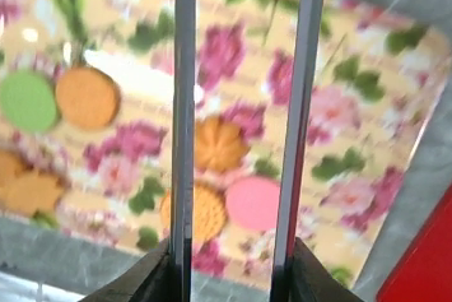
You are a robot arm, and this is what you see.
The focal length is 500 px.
To approach the green cookie located at [27, 101] from the side away from the pink cookie located at [254, 196], do I come in from the left or right, in the camera view?

left

Seen from the camera, does reaching the golden cookie located at [85, 92] from its right put the hand between the pink cookie located at [254, 196] and the golden cookie located at [85, 92]?

yes

If you spun the picture half a turn, which of the pink cookie located at [254, 196] or the golden cookie located at [85, 92] would sit higher in the frame?

the pink cookie

